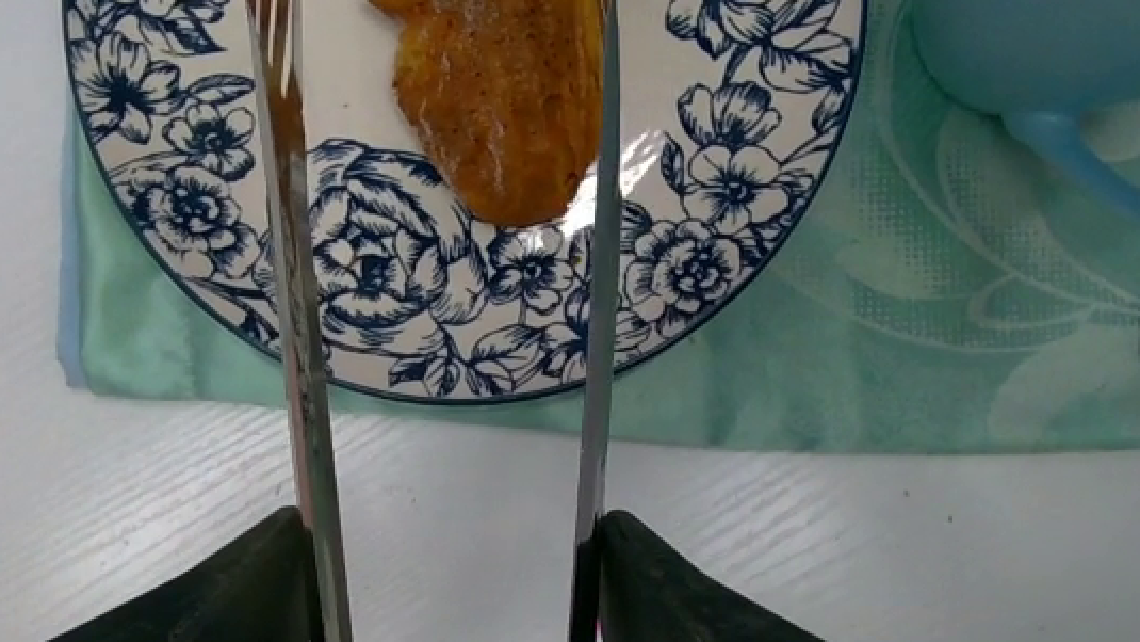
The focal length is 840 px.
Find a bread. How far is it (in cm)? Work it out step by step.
Position in the image: (495, 45)
Opposite edges: (395, 67), (599, 67)
Span in the image = 599 − 395 = 204 px
Real span ≈ 5.6 cm
Depth = focal length × real span ÷ span in the image = 840 × 5.6 ÷ 204 = 23.1 cm
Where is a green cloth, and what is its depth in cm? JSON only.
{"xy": [910, 333], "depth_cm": 24.7}
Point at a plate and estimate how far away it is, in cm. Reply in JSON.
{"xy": [186, 227], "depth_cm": 23.3}
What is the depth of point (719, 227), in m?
0.233
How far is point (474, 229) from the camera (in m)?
0.239
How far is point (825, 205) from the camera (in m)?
0.244
